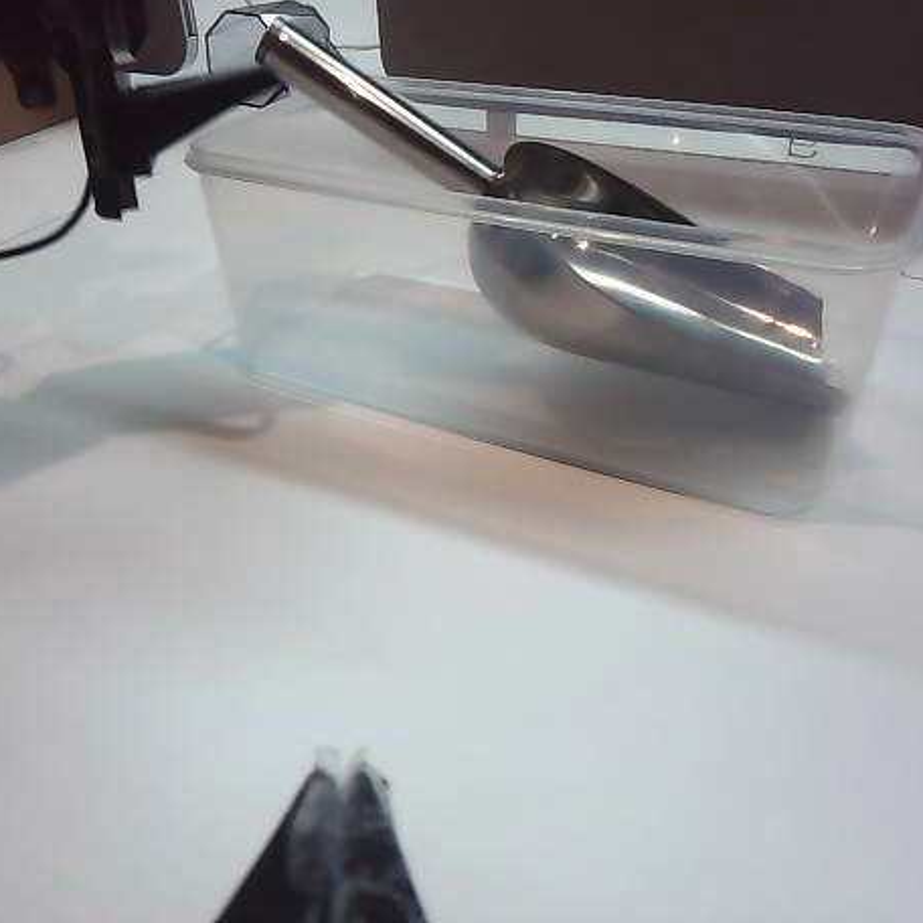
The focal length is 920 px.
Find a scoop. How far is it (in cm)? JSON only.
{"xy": [725, 324], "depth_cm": 31.9}
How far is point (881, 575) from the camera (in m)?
0.304
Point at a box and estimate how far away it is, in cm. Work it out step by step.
Location: (357, 300)
Edge pixels: (219, 252), (881, 323)
Apparent size = sqrt((881 - 219)^2 + (323 - 252)^2) = 666 px
Real size: about 26.1 cm
Distance from the camera = focal length * real size / apparent size = 920 * 26.1 / 666 = 36.1 cm
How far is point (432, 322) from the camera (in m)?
0.375
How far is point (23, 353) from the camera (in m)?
0.462
